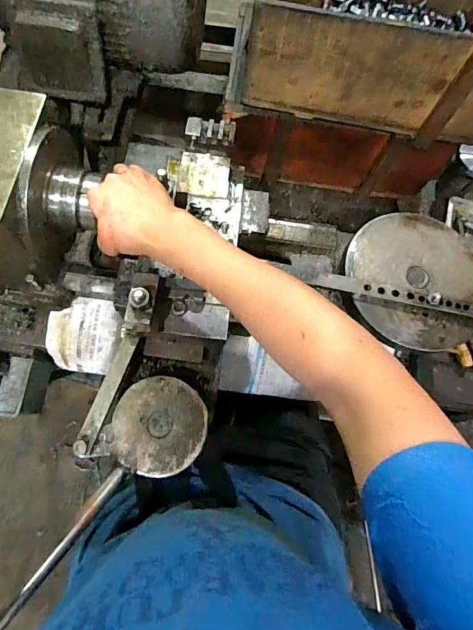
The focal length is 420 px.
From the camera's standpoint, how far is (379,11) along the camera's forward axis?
0.597 meters

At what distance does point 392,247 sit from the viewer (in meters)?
0.573

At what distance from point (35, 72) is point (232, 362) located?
51.7cm

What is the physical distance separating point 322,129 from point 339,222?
0.613 feet

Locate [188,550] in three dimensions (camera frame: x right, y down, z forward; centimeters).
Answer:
(-4.1, 19.0, 36.5)

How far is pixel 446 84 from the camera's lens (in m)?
0.514

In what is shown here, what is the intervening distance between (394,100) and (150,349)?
0.455 m

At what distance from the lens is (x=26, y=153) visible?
15.30 inches

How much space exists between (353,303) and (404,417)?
287 mm

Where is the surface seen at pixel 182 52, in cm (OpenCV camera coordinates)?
(-8.2, -40.0, 59.6)

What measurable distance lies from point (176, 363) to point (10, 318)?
0.321m

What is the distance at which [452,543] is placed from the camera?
0.240 meters

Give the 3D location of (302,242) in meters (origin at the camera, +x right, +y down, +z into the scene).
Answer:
(0.092, -0.107, 0.596)

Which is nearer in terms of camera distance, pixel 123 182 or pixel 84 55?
pixel 123 182

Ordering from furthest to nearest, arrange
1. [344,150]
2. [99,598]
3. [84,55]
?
[344,150] → [84,55] → [99,598]

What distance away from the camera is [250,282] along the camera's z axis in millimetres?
343

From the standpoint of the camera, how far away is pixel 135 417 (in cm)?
45.6

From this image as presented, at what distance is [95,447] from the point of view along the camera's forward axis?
44.7 centimetres

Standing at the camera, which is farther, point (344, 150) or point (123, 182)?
point (344, 150)

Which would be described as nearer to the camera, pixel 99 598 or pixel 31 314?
pixel 99 598

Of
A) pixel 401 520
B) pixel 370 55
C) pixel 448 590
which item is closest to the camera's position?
pixel 448 590

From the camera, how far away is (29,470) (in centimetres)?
123.0

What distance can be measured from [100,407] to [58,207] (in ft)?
0.716
